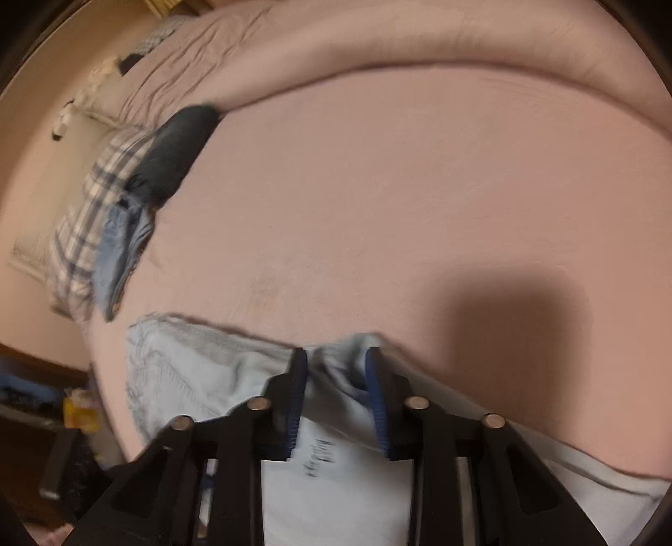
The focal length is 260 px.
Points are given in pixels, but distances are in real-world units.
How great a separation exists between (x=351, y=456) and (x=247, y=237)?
19.2 centimetres

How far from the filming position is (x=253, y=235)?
220 millimetres

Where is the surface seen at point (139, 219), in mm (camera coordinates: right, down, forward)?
(-356, -119, 363)

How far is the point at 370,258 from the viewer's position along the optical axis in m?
0.162

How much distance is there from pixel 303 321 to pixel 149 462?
0.422ft

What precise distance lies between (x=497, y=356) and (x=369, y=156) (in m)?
0.174

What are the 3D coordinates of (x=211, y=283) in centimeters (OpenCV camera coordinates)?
(-11.6, -0.2, 22.5)

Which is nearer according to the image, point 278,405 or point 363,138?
point 278,405

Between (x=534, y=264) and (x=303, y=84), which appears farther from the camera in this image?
(x=303, y=84)

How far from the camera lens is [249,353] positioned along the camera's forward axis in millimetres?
167

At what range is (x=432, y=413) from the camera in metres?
0.069

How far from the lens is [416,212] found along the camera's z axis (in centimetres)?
15.9

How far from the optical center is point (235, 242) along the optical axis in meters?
0.228

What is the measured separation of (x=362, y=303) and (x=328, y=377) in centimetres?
4.8

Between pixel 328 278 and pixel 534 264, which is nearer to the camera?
pixel 534 264

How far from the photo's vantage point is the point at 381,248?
161 mm

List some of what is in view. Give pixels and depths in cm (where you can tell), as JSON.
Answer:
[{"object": "dark garment", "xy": [177, 151], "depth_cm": 35.2}, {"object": "pants", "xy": [219, 378]}, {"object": "blue cloth", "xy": [122, 252], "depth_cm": 34.9}, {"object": "plaid cloth", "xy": [84, 219]}]

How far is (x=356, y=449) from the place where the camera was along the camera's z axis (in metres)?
0.121
